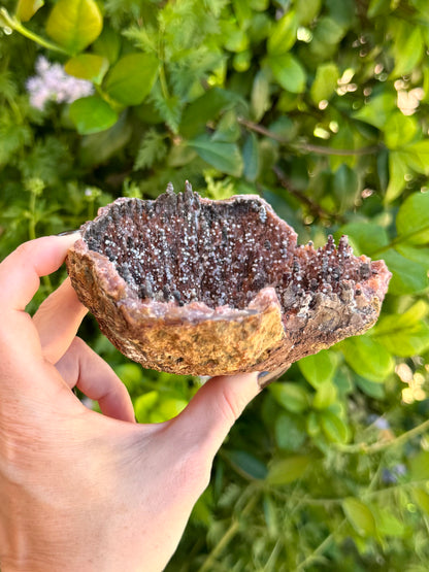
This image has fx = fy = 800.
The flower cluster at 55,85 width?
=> Roughly 4.5 centimeters
